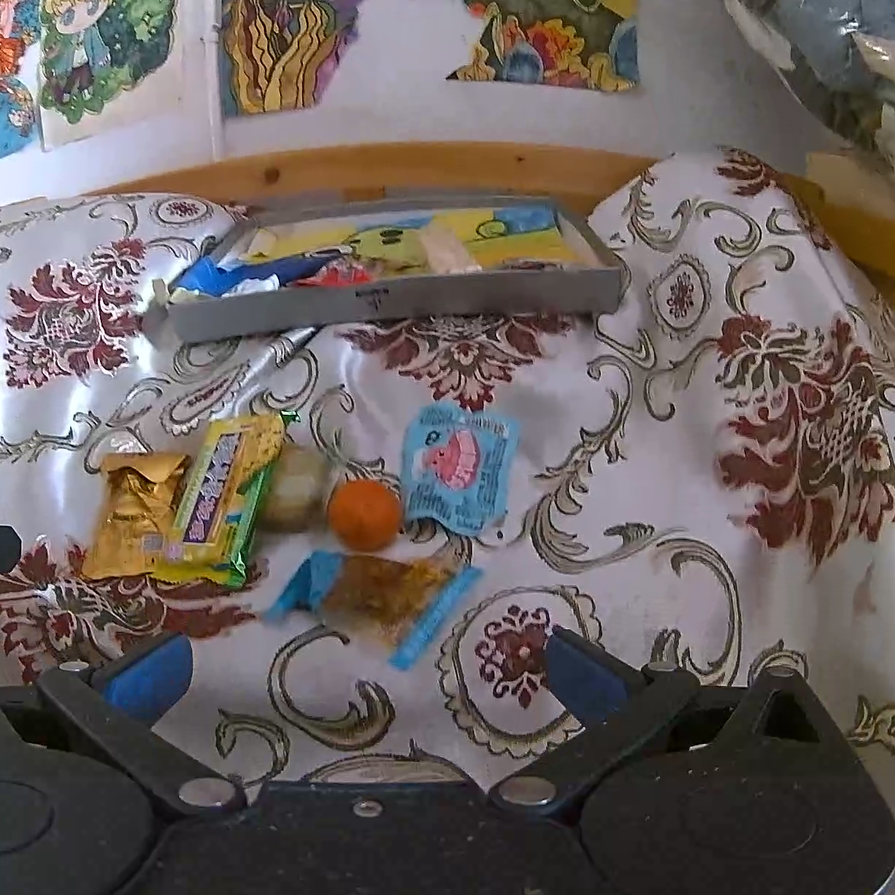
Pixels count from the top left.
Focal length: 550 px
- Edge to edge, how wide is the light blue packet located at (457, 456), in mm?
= 62
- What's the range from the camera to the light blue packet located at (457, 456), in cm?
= 30.5
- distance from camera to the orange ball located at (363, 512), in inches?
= 10.8
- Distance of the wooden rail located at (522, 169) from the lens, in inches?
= 19.9
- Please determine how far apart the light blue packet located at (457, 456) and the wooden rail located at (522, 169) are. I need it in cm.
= 41.5
